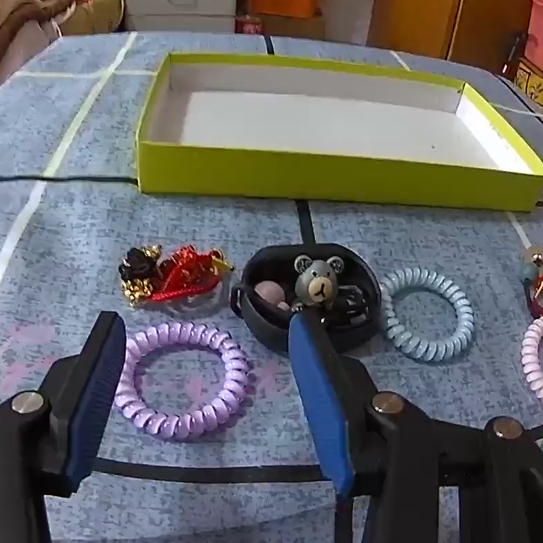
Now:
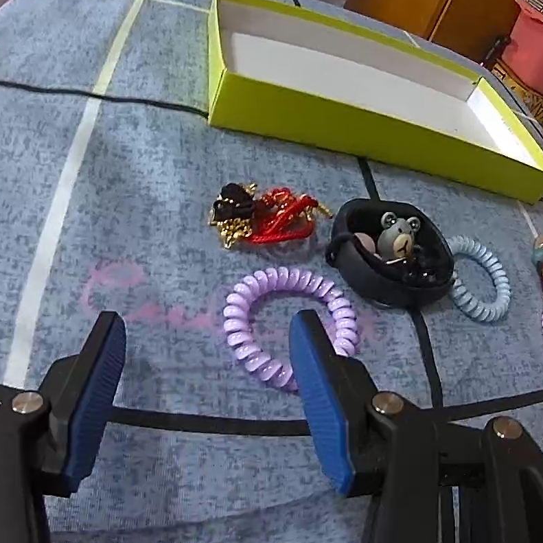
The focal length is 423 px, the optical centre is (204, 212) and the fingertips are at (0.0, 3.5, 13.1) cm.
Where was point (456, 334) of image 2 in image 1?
[386, 379]
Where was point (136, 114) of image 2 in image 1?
[73, 191]
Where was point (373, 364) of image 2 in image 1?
[266, 416]
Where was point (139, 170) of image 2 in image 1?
[69, 243]
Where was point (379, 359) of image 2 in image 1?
[274, 411]
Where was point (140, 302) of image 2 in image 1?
[44, 357]
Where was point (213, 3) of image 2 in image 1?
[165, 69]
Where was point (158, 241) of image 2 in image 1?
[71, 305]
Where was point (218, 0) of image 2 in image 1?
[171, 64]
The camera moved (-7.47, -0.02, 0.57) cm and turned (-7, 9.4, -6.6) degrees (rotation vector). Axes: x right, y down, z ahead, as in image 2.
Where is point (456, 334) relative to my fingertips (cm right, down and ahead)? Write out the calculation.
Match in image 1: (386, 379)
Lens distortion: too large to triangulate
Depth by eye ≈ 16.4 cm
Right of the camera ≈ 11.6 cm
Down from the camera ≈ 5.6 cm
From the fingertips = (right, down, depth) − fingertips = (11.6, 5.6, 16.4) − (0.0, 3.5, 13.1) = (11.6, 2.1, 3.3) cm
Between the fingers? no
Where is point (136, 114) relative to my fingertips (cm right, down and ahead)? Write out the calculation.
Match in image 1: (73, 191)
Lens distortion: small
With the camera's turn undone = (73, 191) rotated by (7, -9.4, 6.6) degrees = (-4, 115)
Disparity in x = -4 − 136 = -140 px
Pixels from centre = -4 − 204 = -208 px
Depth = (focal length × move right − pixels from centre × move ahead) / disparity = (423 × (-7.47) − (-208) × 0.57) / (-140) = (-3159.81 − (-118.56)) / (-140) = -3041.25 / (-140) = 21.7 cm
Right of the camera ≈ -3.6 cm
Down from the camera ≈ -5.2 cm
From the fingertips = (right, down, depth) − fingertips = (-3.6, -5.2, 21.7) − (0.0, 3.5, 13.1) = (-3.6, -8.7, 8.6) cm
Between the fingers? no
